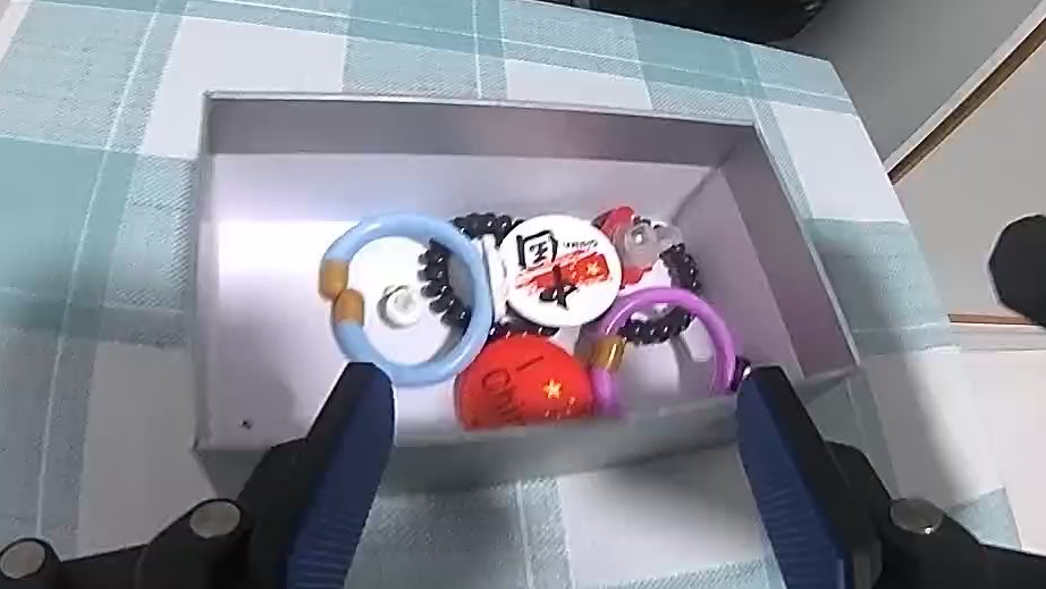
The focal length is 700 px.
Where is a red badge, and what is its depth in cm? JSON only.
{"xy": [521, 389], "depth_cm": 21.0}
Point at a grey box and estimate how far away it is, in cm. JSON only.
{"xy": [767, 218], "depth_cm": 23.3}
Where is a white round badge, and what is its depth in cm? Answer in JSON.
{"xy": [555, 276], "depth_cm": 23.2}
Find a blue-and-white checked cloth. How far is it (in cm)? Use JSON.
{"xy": [51, 254], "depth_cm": 18.3}
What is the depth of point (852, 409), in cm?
26.1
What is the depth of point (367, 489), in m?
0.096
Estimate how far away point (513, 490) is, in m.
0.200
